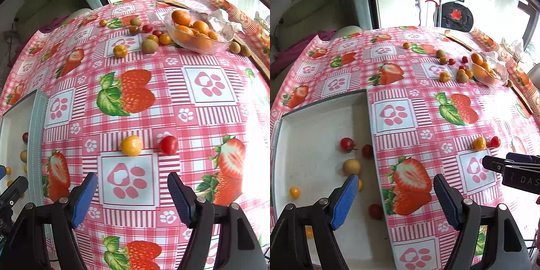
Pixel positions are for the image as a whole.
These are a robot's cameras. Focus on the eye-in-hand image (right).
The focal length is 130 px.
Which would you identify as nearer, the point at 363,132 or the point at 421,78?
the point at 363,132

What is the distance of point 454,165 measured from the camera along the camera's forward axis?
18.8 cm

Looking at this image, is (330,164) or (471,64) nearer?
(330,164)

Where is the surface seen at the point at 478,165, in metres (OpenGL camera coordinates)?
(0.127, -0.050, -0.188)

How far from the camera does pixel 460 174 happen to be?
18.2cm

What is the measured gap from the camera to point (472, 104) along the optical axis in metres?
0.243

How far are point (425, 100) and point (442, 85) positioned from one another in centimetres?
6.5

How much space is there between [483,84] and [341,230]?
43.5cm

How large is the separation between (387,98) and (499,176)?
0.851ft

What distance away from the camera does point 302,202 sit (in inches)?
5.68

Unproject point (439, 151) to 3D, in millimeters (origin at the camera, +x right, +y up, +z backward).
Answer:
(55, -25, -198)

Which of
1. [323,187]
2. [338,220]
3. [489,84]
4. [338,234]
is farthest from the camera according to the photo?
[489,84]

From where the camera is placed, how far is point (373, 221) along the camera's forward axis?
146 mm

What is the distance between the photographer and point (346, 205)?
77 millimetres

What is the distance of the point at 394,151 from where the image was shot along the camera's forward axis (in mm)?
196

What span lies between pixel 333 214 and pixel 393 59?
35.0cm

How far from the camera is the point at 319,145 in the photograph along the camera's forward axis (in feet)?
0.626
